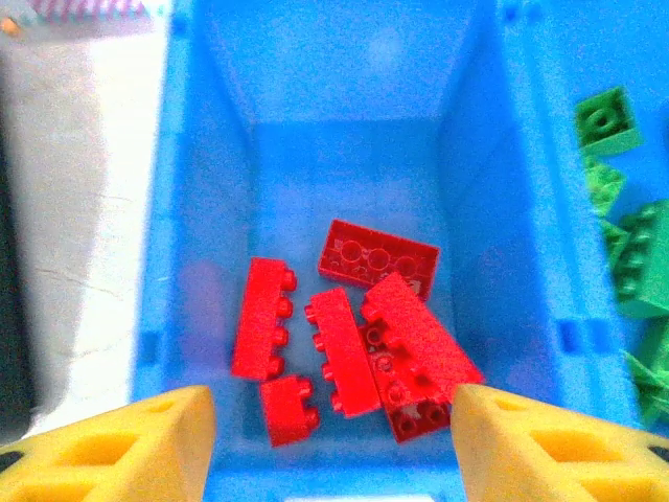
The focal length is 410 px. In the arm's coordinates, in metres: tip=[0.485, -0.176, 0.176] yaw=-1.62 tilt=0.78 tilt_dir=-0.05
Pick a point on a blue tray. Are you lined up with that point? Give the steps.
Blue tray: at (414, 119)
Where the gripper would land if it went straight down: (330, 397)
Gap right in the image ≈ 0.059 m
Gap up in the image ≈ 0.177 m
Image right, in the arm's axes = (cos(yaw), sin(yaw)) = (cos(-1.62), sin(-1.62)) = (-0.049, -0.999)
Image up, in the arm's axes = (-sin(yaw), cos(yaw)) = (0.999, -0.049)
Move = gap right × image right + gap up × image up = 0.059 × (-0.049, -0.999) + 0.177 × (0.999, -0.049) = (0.174, -0.068) m
Target = tip + move = (0.485, -0.176) + (0.174, -0.068) = (0.659, -0.244) m
Distance to move = √(0.174² + (-0.068)²) = 0.187 m
Lined up (within 0.02 m)? 0.187 ≥ 0.02, so no
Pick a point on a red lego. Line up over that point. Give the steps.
Red lego: at (361, 255)
Where the gripper would land if it went straight down: (330, 397)
Gap right in the image ≈ 0.018 m
Gap up in the image ≈ 0.076 m
Image right, in the arm's axes = (cos(yaw), sin(yaw)) = (cos(-1.62), sin(-1.62)) = (-0.049, -0.999)
Image up, in the arm's axes = (-sin(yaw), cos(yaw)) = (0.999, -0.049)
Move = gap right × image right + gap up × image up = 0.018 × (-0.049, -0.999) + 0.076 × (0.999, -0.049) = (0.075, -0.022) m
Target = tip + move = (0.485, -0.176) + (0.075, -0.022) = (0.560, -0.198) m
Distance to move = √(0.075² + (-0.022)²) = 0.078 m
Lined up before the move (within 0.02 m)? 0.078 ≥ 0.02, so no
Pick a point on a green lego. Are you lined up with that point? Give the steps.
Green lego: at (607, 131)
Where the gripper would land if it went straight down: (330, 397)
Gap right in the image ≈ 0.177 m
Gap up in the image ≈ 0.155 m
Image right, in the arm's axes = (cos(yaw), sin(yaw)) = (cos(-1.62), sin(-1.62)) = (-0.049, -0.999)
Image up, in the arm's axes = (-sin(yaw), cos(yaw)) = (0.999, -0.049)
Move = gap right × image right + gap up × image up = 0.177 × (-0.049, -0.999) + 0.155 × (0.999, -0.049) = (0.146, -0.184) m
Target = tip + move = (0.485, -0.176) + (0.146, -0.184) = (0.631, -0.360) m
Distance to move = √(0.146² + (-0.184)²) = 0.235 m
Lined up (within 0.02 m)? 0.235 ≥ 0.02, so no
